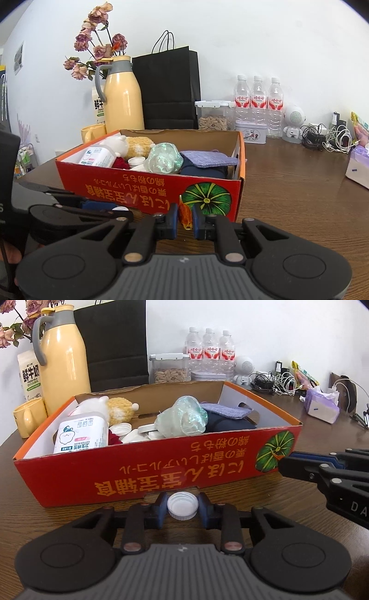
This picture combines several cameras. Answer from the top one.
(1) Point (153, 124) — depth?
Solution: 63.5 cm
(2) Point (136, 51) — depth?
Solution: 63.5 cm
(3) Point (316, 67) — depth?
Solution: 42.7 cm
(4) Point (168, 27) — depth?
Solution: 54.6 cm
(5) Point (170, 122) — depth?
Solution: 60.6 cm
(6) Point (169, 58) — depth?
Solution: 51.3 cm
